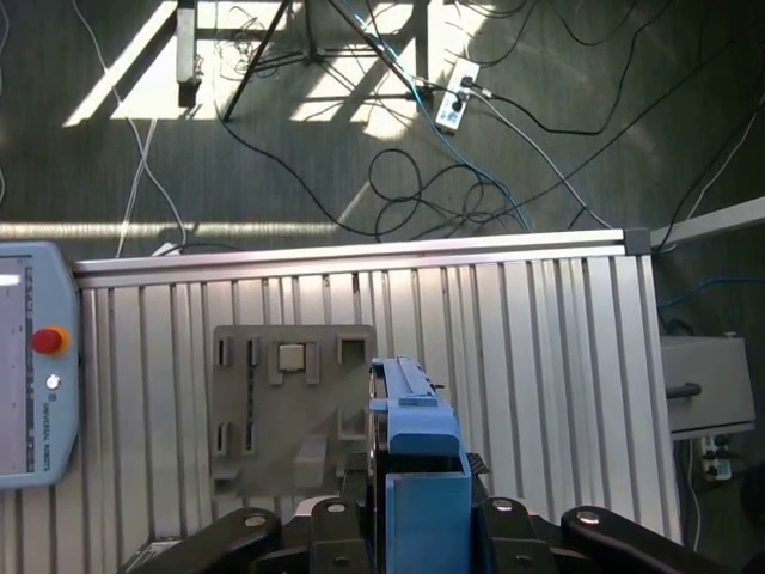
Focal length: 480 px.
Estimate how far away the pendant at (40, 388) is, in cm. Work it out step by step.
Actual span ≈ 29.3 cm
Edges: (40, 242), (40, 486)
Apparent span = 486 − 242 = 244 px
Depth = focal length × actual span / apparent span = 480 × 29.3 / 244 = 57.6 cm
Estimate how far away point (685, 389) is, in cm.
109.1
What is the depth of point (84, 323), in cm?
60.8
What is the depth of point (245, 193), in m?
1.48
